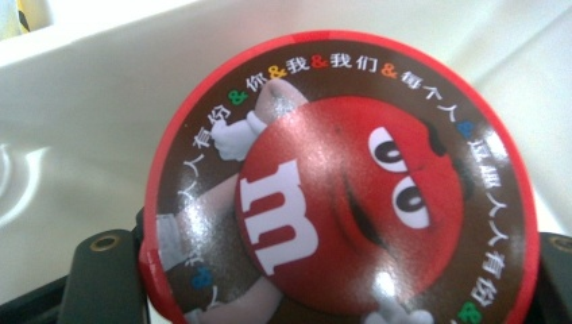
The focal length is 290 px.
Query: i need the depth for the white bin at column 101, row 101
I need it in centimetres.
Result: 6.1 cm
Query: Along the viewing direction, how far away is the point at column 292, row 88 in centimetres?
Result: 4.9 cm
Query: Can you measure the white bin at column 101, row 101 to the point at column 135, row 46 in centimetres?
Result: 1.6 cm
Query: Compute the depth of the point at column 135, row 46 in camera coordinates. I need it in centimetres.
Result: 5.4 cm
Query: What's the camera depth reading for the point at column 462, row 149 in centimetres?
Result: 4.7 cm
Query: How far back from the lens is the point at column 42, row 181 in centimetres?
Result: 7.4 cm
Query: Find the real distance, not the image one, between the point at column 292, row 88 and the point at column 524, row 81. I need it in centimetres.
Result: 11.1 cm
